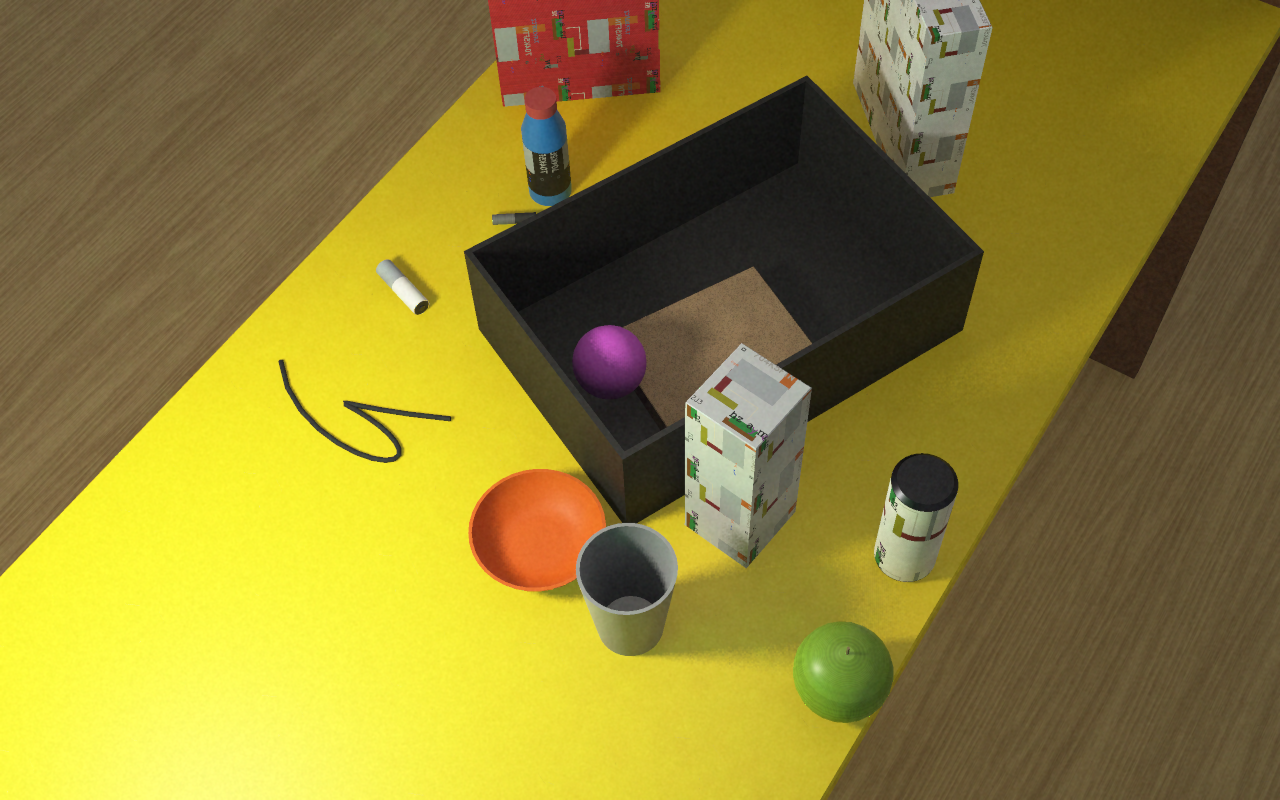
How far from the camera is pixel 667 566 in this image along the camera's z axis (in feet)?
3.992

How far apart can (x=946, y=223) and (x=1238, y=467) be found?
1033 millimetres

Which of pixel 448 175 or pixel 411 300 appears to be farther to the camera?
pixel 448 175

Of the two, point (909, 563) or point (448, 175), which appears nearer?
point (909, 563)

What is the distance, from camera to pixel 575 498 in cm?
132.8

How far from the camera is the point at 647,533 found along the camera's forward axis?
121.2 cm

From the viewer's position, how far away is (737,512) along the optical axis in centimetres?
123.9

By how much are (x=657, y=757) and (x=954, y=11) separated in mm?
699

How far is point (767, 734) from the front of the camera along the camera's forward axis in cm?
122.7

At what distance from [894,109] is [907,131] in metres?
0.040

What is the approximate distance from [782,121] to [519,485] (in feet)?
1.475

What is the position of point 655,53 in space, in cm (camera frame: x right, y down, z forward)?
(1.6, -35.7, 156.4)

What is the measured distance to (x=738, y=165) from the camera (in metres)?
1.491

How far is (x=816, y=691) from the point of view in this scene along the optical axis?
1186mm

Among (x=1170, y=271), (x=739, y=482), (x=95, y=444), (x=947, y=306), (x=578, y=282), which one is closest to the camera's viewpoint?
(x=739, y=482)

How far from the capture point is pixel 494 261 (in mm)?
1377

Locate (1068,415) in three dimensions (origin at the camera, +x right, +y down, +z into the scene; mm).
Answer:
(629, 23, 2225)
